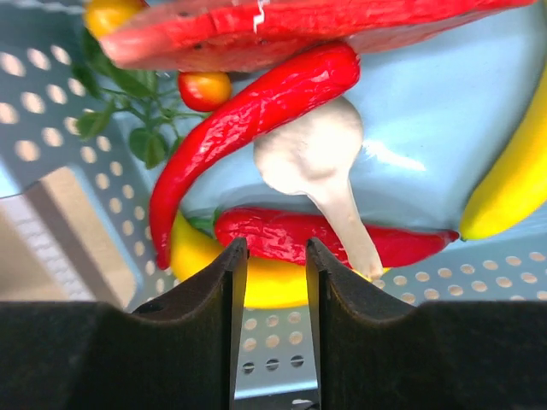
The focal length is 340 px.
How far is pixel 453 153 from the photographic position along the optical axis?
20.2 cm

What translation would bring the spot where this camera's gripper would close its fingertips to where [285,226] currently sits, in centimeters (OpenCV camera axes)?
(0.5, -0.6, 4.6)

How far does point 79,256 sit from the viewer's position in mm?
146

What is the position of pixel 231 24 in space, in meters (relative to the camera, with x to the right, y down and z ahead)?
(-0.016, -0.062, 0.111)

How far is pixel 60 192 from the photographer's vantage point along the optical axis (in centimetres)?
14.6

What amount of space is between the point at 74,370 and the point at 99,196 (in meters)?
0.154

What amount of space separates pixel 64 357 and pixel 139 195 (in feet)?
0.595

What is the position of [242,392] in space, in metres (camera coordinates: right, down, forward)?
(-0.021, 0.104, 0.189)

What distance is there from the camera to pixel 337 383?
7.2 centimetres

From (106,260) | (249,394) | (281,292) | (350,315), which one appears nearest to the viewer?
(350,315)

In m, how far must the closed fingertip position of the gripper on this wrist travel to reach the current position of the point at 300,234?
0.048

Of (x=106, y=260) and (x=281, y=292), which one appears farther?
(x=281, y=292)

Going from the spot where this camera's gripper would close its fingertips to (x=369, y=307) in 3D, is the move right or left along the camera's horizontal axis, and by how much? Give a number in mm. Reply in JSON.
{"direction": "right", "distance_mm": 21}

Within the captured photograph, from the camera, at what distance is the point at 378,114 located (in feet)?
0.626

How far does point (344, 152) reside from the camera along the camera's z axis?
0.182 meters

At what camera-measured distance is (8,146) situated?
0.398 feet

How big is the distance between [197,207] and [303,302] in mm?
93

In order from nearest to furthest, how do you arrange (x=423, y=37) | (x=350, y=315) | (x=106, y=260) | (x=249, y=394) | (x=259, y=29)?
(x=350, y=315)
(x=259, y=29)
(x=423, y=37)
(x=106, y=260)
(x=249, y=394)

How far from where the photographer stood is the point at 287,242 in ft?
0.647

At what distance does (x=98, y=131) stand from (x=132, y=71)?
3.8 centimetres

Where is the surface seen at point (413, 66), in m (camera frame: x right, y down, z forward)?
(0.072, -0.077, 0.178)

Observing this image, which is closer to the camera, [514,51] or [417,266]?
[514,51]

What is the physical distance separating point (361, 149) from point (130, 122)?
0.440 ft

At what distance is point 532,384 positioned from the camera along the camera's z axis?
0.097 ft

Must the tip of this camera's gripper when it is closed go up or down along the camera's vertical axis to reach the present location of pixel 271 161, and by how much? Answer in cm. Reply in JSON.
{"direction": "up", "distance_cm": 4.2}

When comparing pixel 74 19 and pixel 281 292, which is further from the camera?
pixel 281 292

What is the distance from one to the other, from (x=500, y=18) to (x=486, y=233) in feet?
0.383
